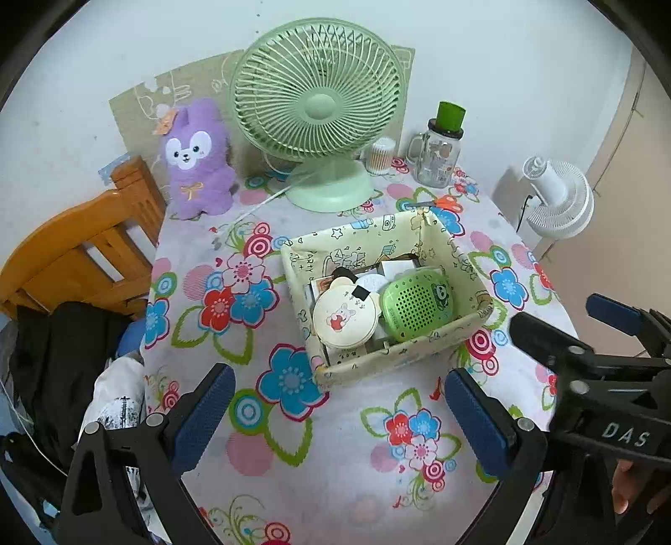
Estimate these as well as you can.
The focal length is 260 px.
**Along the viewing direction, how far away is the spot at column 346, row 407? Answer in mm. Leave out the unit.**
278

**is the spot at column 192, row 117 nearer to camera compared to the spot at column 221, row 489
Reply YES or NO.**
NO

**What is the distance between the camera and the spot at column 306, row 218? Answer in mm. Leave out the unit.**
433

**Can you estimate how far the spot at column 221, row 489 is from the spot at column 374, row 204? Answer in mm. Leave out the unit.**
507

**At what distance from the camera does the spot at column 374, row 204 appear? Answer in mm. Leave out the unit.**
455

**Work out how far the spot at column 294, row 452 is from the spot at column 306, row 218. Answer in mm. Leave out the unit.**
361

